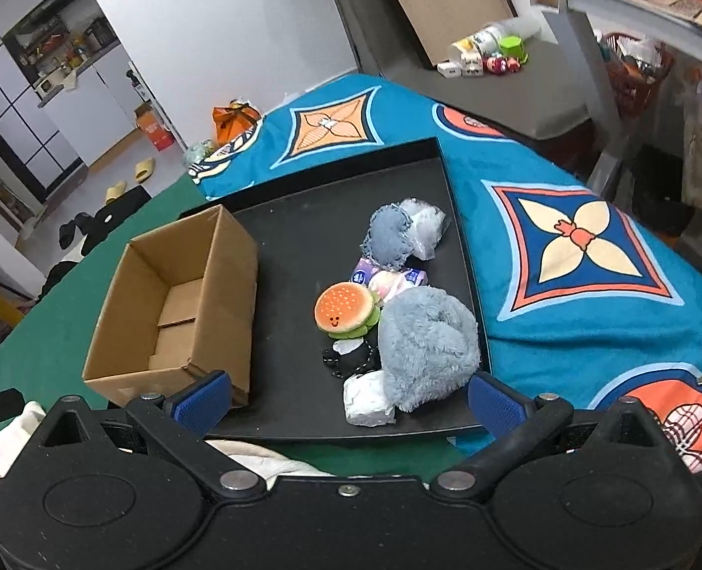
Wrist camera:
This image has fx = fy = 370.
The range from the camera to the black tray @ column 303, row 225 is 0.47 metres.
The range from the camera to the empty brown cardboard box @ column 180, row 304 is 0.44 metres.
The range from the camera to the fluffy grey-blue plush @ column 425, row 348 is 0.25 metres.
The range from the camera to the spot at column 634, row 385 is 0.24 metres.
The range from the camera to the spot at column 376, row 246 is 0.35 metres.
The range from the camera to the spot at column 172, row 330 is 0.42 metres.
